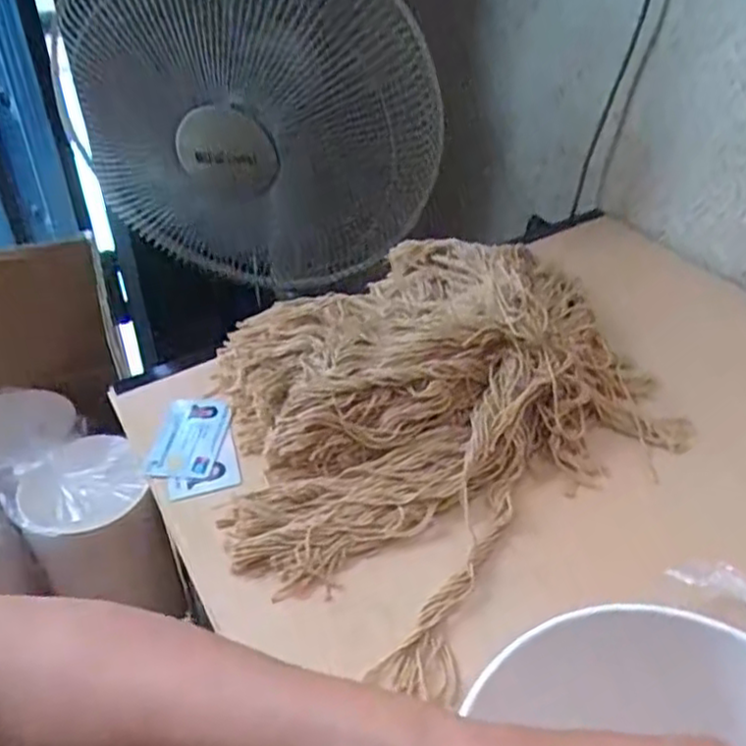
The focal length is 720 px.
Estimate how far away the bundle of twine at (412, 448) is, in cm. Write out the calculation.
Edge pixels: (568, 275), (276, 596)
Real span ~ 34.9 cm
Span in the image = sqrt((568 - 276)**2 + (596 - 275)**2) = 434 px
Distance from the camera = focal length * real span / span in the image = 720 * 34.9 / 434 = 57.9 cm
